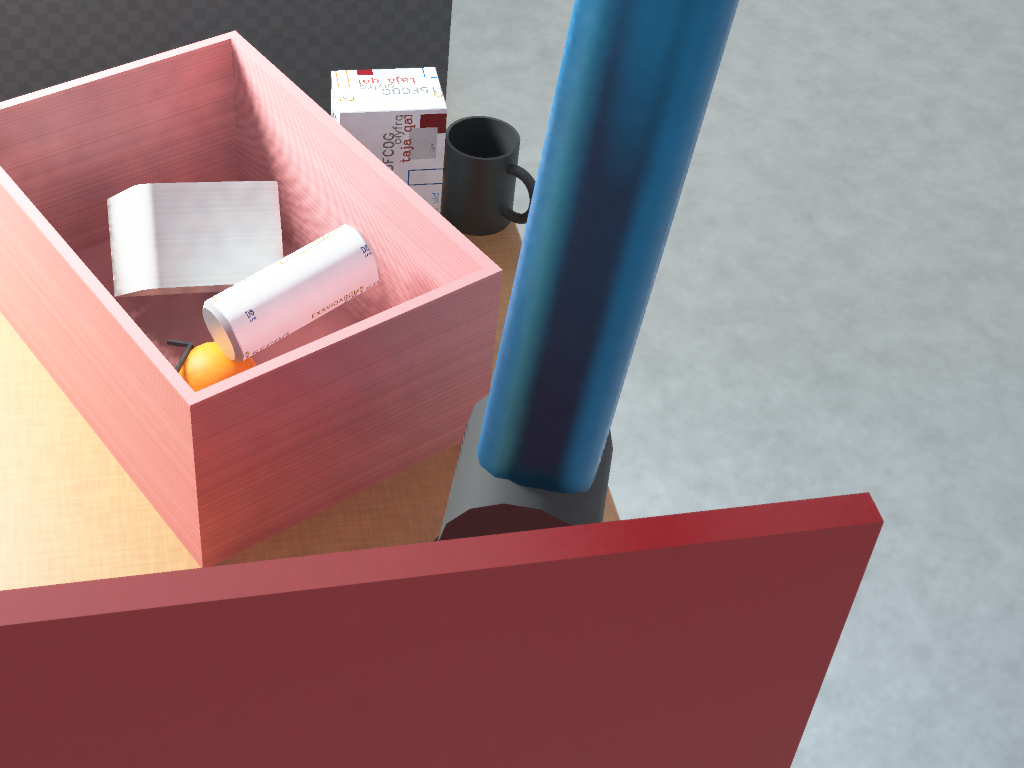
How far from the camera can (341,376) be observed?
3.625 ft

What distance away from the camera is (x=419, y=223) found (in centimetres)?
120.4

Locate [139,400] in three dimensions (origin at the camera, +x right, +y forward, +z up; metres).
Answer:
(-0.264, 1.105, -0.012)

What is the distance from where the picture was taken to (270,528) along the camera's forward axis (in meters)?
1.161

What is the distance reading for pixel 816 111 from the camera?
327.1 cm

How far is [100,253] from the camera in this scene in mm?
1380

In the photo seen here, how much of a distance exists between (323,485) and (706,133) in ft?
7.081

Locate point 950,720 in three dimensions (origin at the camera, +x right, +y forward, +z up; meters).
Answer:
(0.614, 2.184, -0.471)

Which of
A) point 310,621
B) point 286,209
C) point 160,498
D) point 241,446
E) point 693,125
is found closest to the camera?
point 310,621

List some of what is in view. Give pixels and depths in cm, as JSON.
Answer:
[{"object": "can", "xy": [291, 292], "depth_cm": 117.6}, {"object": "mug", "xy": [482, 180], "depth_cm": 140.4}]

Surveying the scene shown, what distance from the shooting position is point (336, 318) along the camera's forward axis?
134.5 centimetres

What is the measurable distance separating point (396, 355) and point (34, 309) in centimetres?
31.2

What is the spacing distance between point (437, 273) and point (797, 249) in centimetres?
182.2

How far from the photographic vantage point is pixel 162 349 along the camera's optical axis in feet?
4.261

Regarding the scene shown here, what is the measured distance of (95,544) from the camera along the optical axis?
1148 millimetres

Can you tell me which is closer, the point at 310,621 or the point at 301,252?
the point at 310,621

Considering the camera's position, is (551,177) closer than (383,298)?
Yes

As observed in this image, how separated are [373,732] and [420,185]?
66.2 centimetres
